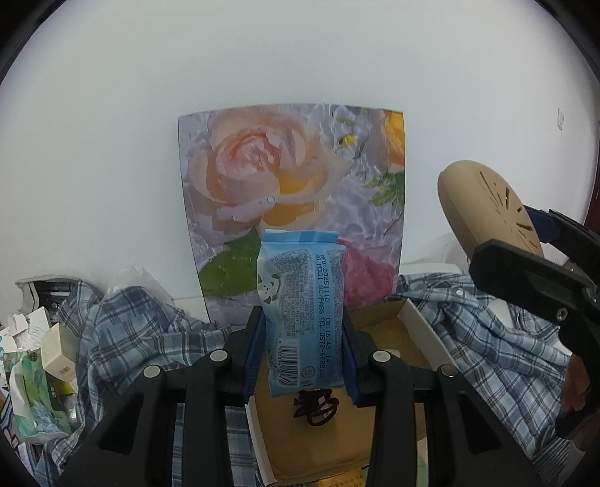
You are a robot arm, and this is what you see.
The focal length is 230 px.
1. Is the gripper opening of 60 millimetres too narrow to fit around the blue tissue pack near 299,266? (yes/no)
no
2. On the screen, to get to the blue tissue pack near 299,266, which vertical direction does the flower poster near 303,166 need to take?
down
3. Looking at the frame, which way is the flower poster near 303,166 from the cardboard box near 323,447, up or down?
up
